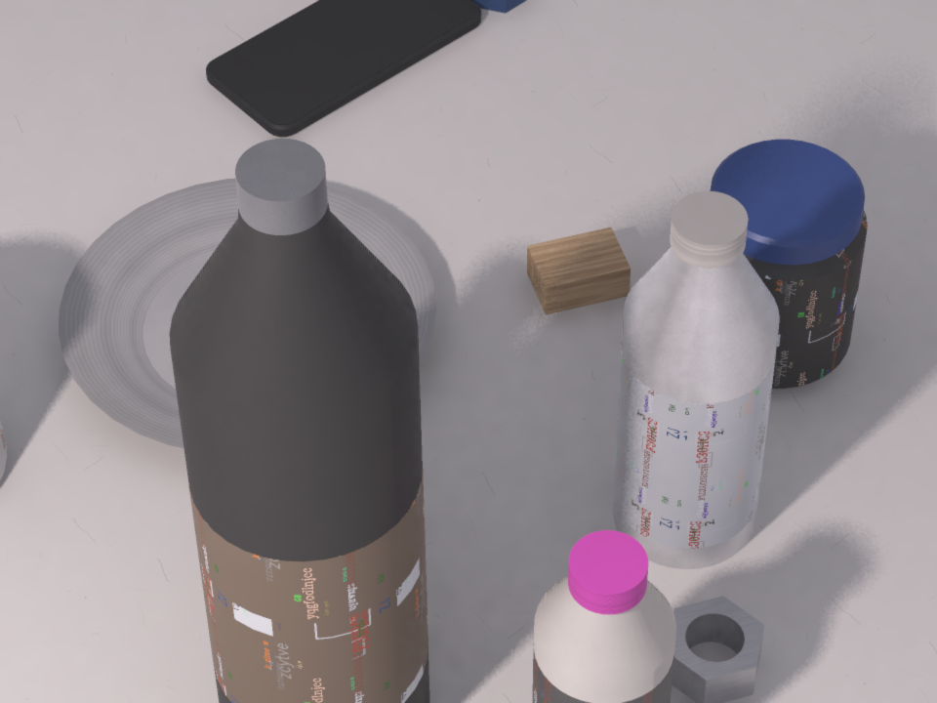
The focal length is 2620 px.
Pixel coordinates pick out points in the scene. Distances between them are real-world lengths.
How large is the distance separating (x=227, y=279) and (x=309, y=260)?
31mm

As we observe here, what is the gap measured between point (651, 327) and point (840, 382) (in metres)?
0.194

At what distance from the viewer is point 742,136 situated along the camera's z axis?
4.357ft

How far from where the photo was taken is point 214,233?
1.272 m

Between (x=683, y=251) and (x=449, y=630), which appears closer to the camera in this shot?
(x=683, y=251)

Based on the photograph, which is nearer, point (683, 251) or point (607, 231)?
point (683, 251)

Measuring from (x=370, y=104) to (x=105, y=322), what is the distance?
201mm

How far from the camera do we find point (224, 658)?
3.380 ft

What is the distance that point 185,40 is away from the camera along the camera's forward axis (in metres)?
1.380

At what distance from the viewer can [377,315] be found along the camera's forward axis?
2.961 ft

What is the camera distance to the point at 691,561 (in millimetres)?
1141

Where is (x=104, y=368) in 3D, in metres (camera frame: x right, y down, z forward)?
(-0.168, 0.008, 1.209)

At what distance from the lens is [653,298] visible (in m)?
1.051

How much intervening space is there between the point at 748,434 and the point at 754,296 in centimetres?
6.9

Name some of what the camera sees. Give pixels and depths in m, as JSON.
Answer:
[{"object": "bottle", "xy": [604, 629], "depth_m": 0.986}]

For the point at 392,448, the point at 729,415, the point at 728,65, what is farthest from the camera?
the point at 728,65

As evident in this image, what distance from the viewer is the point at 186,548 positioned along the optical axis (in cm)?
115.4

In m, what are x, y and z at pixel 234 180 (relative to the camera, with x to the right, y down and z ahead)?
(-0.115, -0.084, 1.286)
